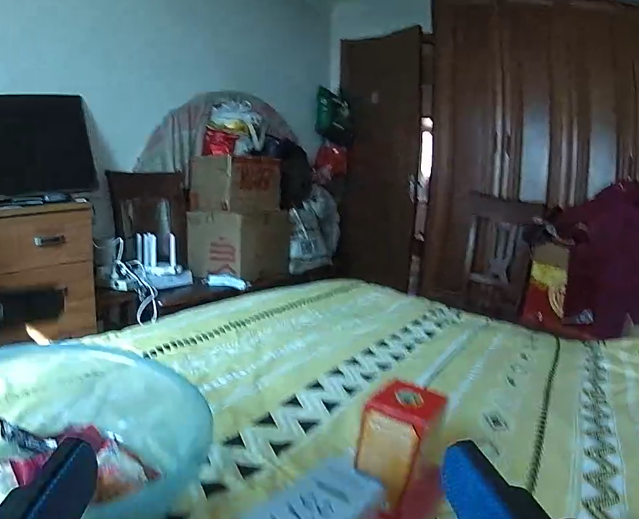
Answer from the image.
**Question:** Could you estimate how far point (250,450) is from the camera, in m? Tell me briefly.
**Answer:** Point (250,450) lies at roughly 0.511 m from the camera.

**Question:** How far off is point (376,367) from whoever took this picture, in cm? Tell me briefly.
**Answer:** Point (376,367) sits 82.2 cm from the camera.

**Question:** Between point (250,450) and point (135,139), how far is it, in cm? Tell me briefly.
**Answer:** Between point (135,139) and point (250,450), the distance is 168.2 cm.

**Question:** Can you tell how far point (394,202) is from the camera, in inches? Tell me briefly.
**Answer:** From the lens, point (394,202) is about 103.4 in away.

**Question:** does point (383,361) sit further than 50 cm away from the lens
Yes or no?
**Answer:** Yes

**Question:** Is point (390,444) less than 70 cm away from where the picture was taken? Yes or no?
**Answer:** Yes

